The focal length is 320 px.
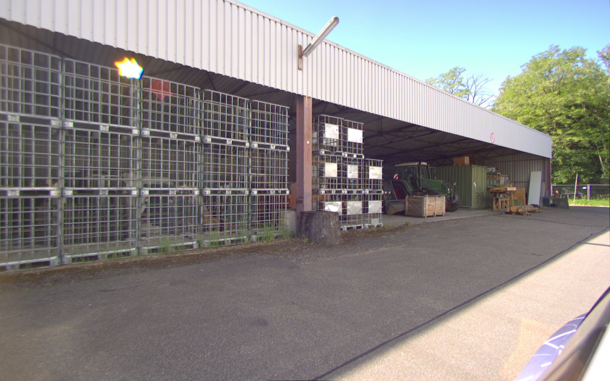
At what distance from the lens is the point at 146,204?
7.14 metres

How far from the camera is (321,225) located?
799 cm

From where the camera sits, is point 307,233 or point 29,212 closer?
point 29,212

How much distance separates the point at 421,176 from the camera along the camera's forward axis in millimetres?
18271

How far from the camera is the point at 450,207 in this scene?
739 inches

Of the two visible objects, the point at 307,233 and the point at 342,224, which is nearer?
the point at 307,233

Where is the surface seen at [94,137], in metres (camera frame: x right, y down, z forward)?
(-4.22, -0.98, 6.44)

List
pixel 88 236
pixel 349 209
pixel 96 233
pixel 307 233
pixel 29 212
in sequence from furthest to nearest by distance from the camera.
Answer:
1. pixel 349 209
2. pixel 307 233
3. pixel 96 233
4. pixel 29 212
5. pixel 88 236

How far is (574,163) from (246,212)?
1669 inches

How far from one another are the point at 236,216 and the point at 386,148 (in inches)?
842

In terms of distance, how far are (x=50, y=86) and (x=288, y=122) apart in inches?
202

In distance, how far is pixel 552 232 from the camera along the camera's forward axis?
395 inches

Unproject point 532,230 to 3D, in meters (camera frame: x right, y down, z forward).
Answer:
(7.78, 1.40, 10.57)

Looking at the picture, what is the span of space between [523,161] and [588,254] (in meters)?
24.5

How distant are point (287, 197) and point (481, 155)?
91.6 ft

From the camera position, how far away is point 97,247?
602 centimetres

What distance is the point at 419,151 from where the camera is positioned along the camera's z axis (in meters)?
30.2

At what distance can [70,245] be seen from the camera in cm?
648

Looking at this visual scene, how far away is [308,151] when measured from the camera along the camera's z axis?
8977 mm

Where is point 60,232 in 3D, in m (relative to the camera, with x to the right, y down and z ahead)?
(-4.19, 0.77, 5.51)

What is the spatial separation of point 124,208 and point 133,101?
243cm

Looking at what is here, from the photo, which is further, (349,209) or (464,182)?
(464,182)

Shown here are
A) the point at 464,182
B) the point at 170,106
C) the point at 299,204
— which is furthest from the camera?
the point at 464,182
